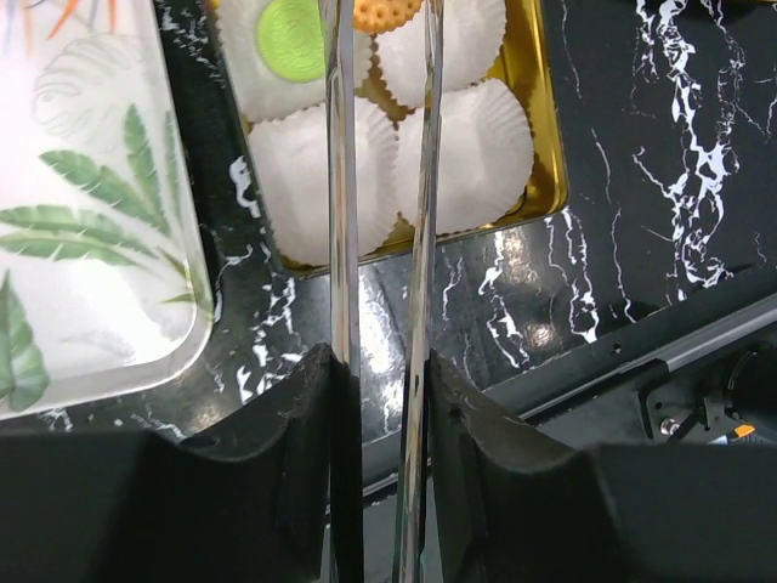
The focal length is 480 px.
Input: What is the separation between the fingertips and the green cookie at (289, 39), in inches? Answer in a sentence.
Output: Distance from the claw tips to the green cookie at (289, 39) is estimated at 7.9 inches.
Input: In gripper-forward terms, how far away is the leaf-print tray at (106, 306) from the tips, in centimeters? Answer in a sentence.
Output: The approach-axis offset between the TCP and the leaf-print tray at (106, 306) is 8.5 centimeters.
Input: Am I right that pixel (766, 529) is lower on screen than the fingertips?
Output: Yes.
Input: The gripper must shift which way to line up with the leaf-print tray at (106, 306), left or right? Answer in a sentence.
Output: The leaf-print tray at (106, 306) is positioned to the gripper's left.
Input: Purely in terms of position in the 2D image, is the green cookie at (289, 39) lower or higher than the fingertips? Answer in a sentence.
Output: The green cookie at (289, 39) is higher in the 2D image.
